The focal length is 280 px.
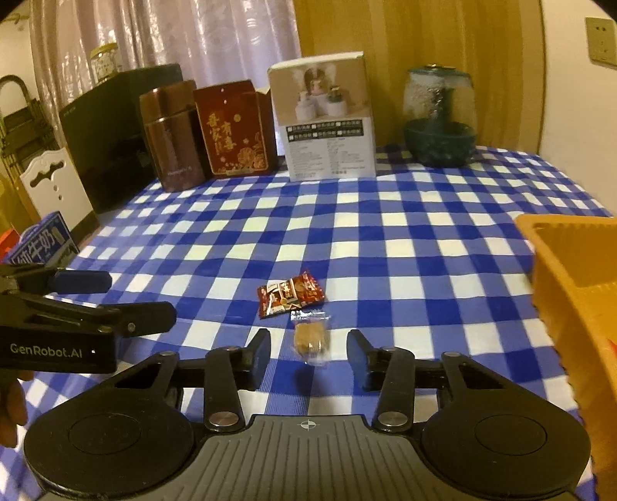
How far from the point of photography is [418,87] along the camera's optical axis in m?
0.347

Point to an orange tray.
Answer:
(570, 278)

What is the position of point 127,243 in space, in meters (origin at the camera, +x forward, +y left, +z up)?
(0.357, 0.258, 0.034)

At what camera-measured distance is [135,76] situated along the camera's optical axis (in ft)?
1.670

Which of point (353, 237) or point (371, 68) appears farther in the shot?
point (371, 68)

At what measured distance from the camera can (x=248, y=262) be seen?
0.289 m

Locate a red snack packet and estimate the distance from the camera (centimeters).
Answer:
(290, 294), 23.6 centimeters

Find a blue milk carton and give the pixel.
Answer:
(42, 243)

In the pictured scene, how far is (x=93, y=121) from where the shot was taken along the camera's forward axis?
55.0 cm

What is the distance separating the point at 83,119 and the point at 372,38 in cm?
76.3

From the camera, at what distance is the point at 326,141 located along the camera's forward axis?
1.260 feet

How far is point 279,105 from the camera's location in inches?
14.16

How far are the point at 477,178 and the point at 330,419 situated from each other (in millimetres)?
445

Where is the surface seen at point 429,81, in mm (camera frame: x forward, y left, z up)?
(330, -179, 271)

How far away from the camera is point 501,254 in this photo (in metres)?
0.241

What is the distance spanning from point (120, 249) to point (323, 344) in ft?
1.062

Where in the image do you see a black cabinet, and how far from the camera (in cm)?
[112, 143], 59.7 cm

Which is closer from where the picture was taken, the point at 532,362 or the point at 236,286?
the point at 532,362

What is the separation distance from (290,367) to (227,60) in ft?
4.655

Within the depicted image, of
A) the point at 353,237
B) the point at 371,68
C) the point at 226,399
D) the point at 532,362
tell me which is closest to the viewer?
the point at 226,399

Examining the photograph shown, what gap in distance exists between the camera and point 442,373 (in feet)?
0.256
